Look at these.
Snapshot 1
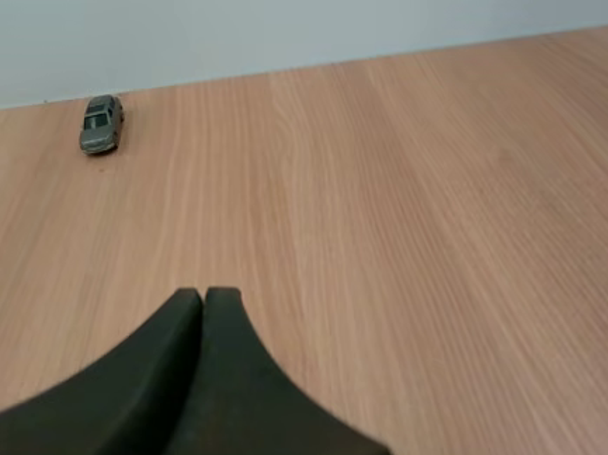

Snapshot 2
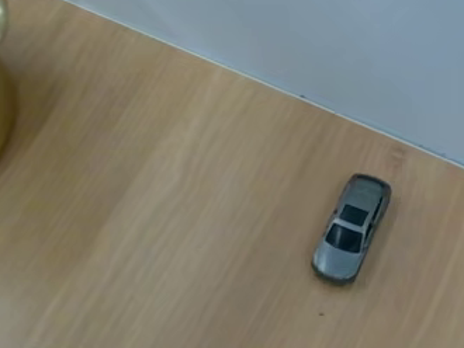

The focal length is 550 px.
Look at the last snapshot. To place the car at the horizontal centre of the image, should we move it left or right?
Left.

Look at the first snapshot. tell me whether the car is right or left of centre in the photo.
Left.

